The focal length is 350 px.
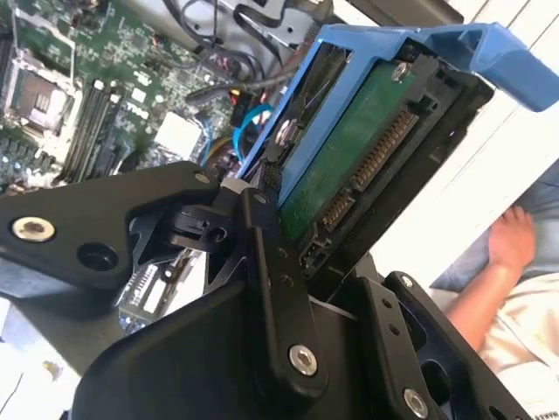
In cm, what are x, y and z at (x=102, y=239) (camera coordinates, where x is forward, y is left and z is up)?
(6.9, 3.6, -0.6)

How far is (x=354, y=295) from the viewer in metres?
0.102

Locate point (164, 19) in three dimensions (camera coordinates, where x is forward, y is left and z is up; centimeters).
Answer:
(38.0, 12.7, 21.0)

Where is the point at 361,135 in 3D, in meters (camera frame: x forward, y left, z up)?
(0.100, -0.024, 0.022)

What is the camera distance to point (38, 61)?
14.92 inches

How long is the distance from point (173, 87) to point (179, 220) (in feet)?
1.135

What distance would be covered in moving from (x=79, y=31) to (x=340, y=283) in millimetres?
419

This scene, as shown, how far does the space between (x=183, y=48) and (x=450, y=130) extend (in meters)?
0.370

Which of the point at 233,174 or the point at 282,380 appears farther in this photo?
the point at 233,174

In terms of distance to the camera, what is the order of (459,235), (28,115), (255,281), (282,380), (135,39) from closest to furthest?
1. (282,380)
2. (255,281)
3. (135,39)
4. (28,115)
5. (459,235)

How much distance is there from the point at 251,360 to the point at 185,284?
0.301 m

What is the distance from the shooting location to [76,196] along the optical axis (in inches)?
2.98

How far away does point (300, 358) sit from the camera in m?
0.066

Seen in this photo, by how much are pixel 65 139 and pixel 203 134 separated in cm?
17.1

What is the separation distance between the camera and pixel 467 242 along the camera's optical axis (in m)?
0.527

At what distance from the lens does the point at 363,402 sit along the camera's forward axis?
7.2cm

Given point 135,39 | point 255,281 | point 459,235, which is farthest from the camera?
point 459,235

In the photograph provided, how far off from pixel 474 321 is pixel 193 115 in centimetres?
61.3

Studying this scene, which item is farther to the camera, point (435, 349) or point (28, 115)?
point (28, 115)

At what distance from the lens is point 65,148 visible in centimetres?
42.7

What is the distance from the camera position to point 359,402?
0.072 m

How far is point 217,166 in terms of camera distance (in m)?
0.425
